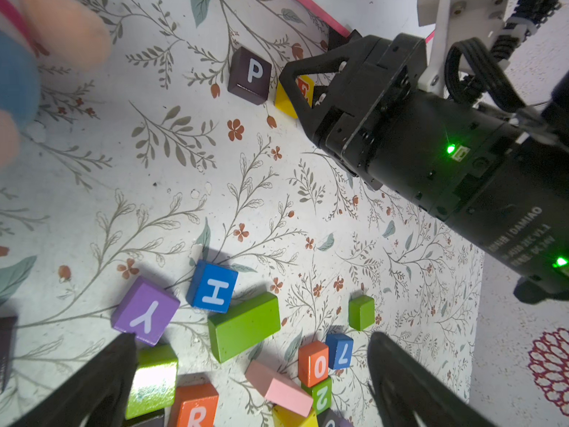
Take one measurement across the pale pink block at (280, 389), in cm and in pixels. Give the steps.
Real span ~ 6.5 cm
Endpoints: (246, 372), (311, 406)
Span in the image = sqrt((311 - 246)**2 + (406 - 372)**2) = 73 px
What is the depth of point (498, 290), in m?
0.538
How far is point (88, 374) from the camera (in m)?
0.072
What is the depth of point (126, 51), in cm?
15.3
